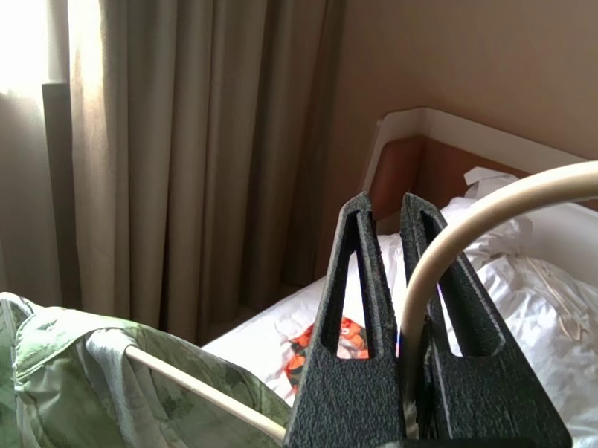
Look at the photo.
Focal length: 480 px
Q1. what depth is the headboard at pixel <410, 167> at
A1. The camera is 173 cm from the headboard at pixel <410, 167>.

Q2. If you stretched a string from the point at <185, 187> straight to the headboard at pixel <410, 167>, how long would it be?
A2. Roughly 83 cm in a straight line.

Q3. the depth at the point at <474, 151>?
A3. Maybe 158 cm.

